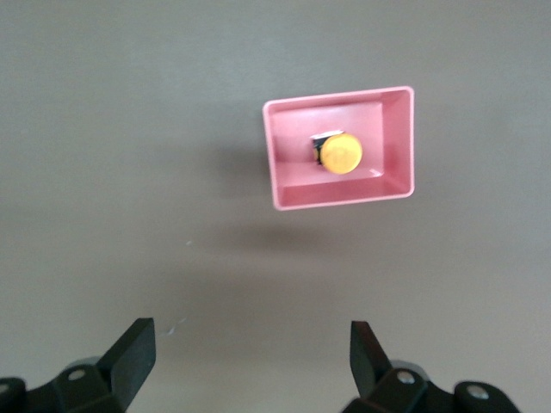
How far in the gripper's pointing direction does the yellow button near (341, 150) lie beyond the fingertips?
about 0.164 metres
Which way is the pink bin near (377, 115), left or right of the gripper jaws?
right
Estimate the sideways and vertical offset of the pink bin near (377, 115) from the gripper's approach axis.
right by 0.129 metres / up by 0.140 metres
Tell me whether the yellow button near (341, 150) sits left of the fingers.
no
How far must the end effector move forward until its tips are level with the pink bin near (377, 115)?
about 0.238 metres
